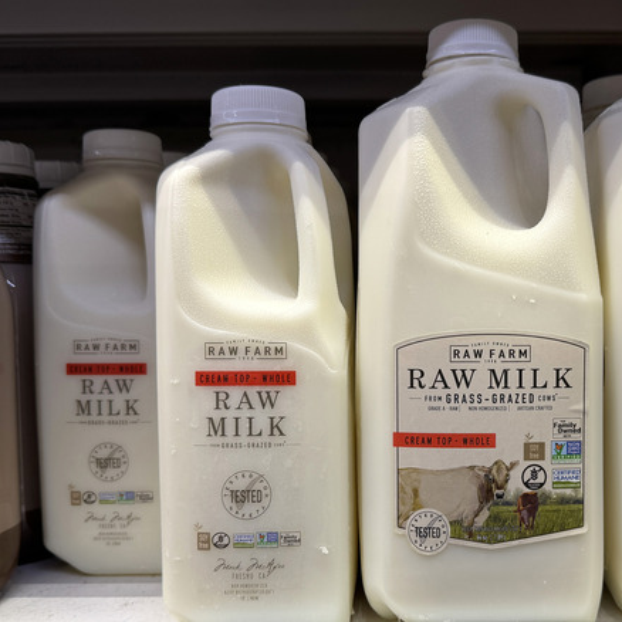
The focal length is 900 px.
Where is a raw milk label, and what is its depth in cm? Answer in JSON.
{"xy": [249, 466], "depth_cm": 37.5}
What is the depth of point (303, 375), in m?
0.37
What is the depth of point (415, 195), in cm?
36.9
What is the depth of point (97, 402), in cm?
42.8
